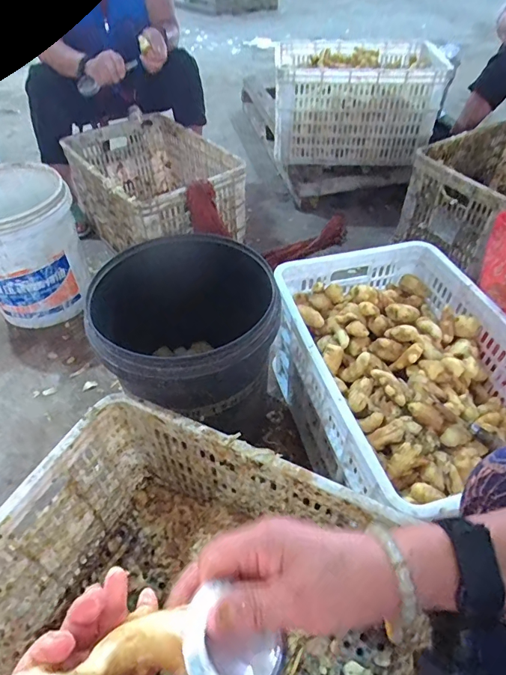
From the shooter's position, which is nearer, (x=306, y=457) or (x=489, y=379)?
(x=489, y=379)

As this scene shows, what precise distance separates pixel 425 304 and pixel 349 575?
77.1 cm

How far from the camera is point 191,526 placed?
2.391ft

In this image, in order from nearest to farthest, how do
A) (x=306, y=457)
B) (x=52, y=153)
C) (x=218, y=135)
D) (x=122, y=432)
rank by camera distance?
(x=122, y=432) < (x=306, y=457) < (x=52, y=153) < (x=218, y=135)

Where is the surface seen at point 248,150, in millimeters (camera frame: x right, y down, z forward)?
(-18, -818, 1844)

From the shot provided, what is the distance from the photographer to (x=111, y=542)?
0.74 meters

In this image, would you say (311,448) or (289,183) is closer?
(311,448)

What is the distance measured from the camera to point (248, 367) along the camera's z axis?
670mm

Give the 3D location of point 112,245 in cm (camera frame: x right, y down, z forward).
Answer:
(-43.0, -28.1, 129.5)

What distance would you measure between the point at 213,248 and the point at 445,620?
64.5cm

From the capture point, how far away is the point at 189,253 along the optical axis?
31.58 inches

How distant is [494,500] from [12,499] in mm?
528

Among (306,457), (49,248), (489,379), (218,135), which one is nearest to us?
(489,379)

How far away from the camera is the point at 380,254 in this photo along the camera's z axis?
87.2 centimetres

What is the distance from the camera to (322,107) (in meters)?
1.23

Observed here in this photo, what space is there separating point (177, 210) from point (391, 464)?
0.78m

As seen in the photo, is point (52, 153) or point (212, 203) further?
point (52, 153)

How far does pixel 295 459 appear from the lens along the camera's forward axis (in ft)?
2.91

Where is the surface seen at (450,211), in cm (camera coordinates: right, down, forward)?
(52.9, -33.8, 113.4)

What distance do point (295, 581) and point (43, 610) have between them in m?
0.59

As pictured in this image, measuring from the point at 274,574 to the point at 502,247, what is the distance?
72.8 cm

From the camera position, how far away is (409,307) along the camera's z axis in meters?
0.82

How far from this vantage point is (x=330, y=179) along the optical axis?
141.0cm
